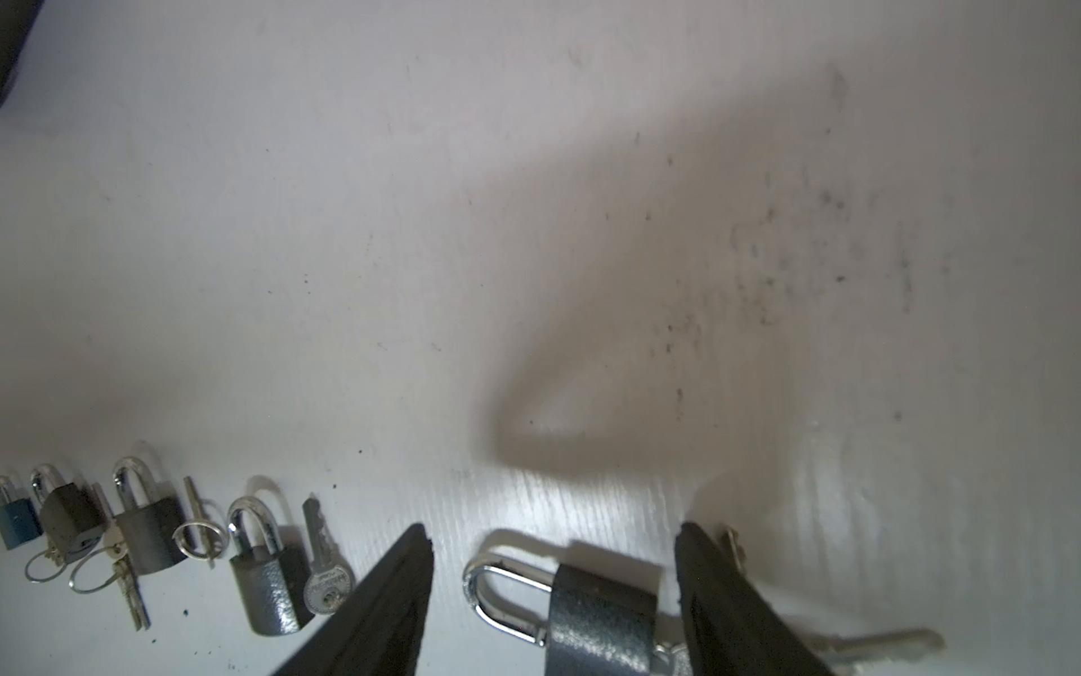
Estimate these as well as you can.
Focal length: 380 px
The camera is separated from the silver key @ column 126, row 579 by 7.9 inches.
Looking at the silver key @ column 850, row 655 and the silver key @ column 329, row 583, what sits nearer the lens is the silver key @ column 850, row 655.
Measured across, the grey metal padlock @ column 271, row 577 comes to 1.1 inches.
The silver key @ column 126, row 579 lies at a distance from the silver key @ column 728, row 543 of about 11.8 inches.
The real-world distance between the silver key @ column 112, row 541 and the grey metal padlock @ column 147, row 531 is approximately 2.4 inches.
